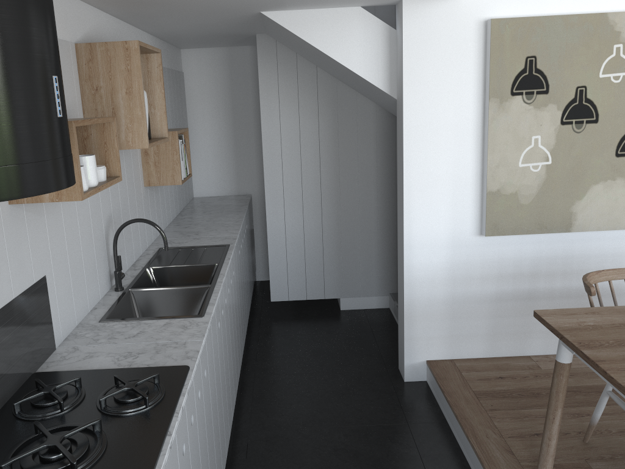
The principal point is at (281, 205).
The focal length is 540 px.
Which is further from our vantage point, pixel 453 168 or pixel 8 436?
pixel 453 168

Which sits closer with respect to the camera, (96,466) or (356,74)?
(96,466)

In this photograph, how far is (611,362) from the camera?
69.4 inches

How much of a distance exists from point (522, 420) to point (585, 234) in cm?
119

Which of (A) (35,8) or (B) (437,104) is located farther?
(B) (437,104)

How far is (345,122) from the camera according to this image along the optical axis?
14.1 feet

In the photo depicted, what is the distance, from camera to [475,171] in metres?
3.14

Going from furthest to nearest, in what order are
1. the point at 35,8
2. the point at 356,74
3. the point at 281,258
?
the point at 281,258 → the point at 356,74 → the point at 35,8

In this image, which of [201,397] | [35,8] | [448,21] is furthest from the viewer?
[448,21]

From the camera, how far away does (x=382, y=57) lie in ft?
10.4

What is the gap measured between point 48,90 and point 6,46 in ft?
0.41

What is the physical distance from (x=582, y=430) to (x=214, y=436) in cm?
178

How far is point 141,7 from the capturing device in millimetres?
2783

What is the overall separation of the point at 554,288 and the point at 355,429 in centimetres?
148

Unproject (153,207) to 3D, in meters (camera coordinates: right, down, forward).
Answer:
(-0.87, 0.01, 3.69)

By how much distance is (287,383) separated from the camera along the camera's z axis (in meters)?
3.45

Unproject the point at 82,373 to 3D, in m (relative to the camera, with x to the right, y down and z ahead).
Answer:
(-0.69, 0.58, 1.86)

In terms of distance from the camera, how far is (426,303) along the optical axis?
3303mm

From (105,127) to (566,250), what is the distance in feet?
8.88

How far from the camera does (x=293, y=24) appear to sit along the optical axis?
10.3 ft

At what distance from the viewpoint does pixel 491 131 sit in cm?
304

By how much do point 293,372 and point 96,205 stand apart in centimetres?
179

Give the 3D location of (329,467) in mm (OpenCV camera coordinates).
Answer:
(243, 1288, 2653)
